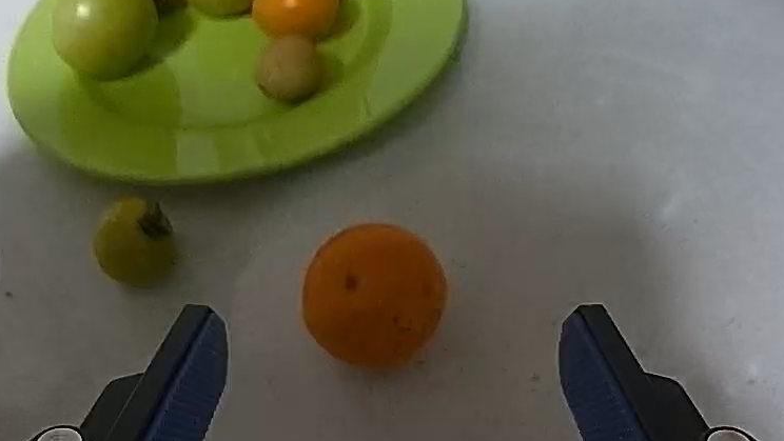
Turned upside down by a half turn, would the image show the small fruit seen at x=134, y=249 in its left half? no
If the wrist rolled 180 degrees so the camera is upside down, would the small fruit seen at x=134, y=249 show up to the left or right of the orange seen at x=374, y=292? right
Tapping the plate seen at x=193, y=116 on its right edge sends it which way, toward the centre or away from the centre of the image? away from the centre
